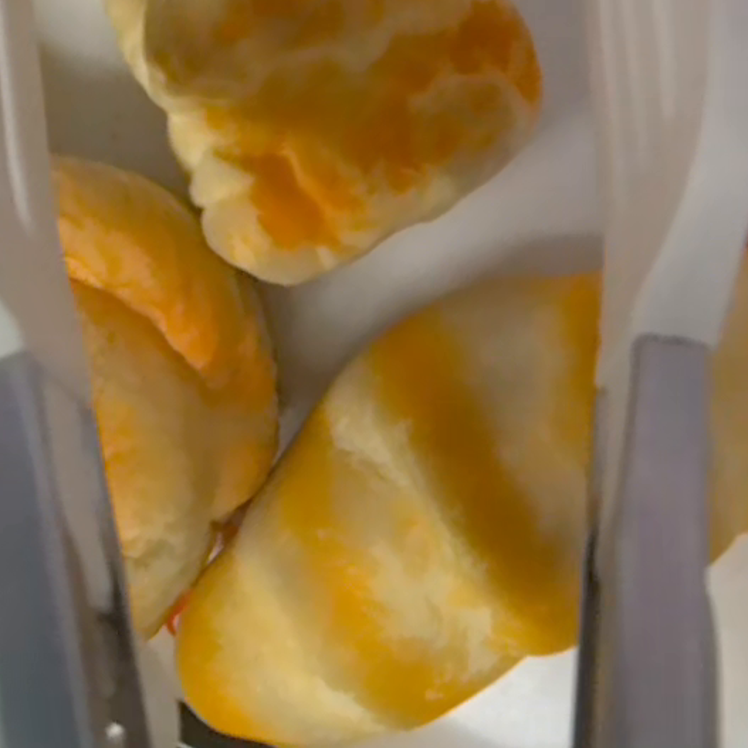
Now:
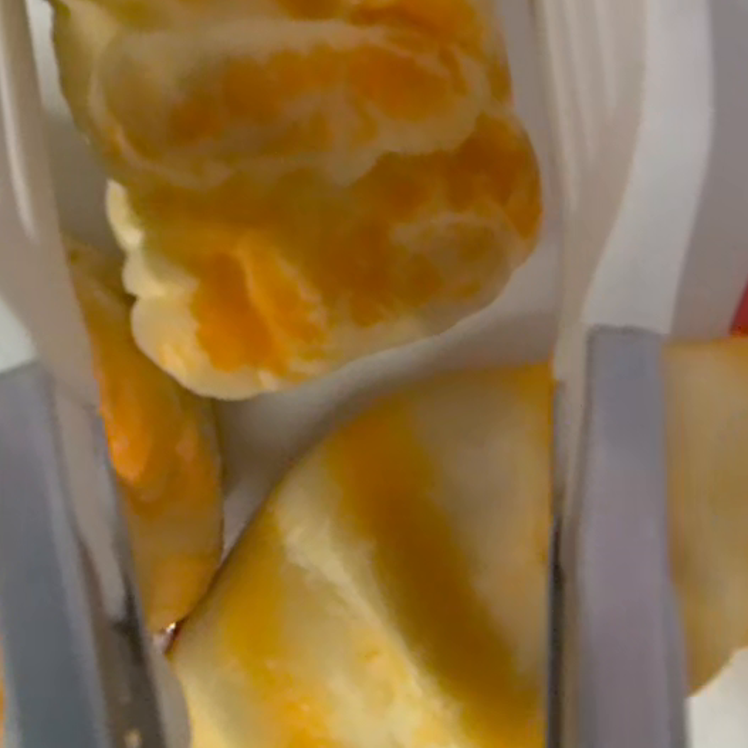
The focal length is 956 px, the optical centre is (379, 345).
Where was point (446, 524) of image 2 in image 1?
[474, 404]
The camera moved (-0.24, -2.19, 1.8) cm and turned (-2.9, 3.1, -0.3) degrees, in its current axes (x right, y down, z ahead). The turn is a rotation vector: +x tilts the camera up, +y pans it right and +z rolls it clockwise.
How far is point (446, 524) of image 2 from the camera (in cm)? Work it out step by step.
In image 1: (474, 404)
Lens distortion: small, but non-square pixels can throw off triangulation
Depth ≈ 13.1 cm
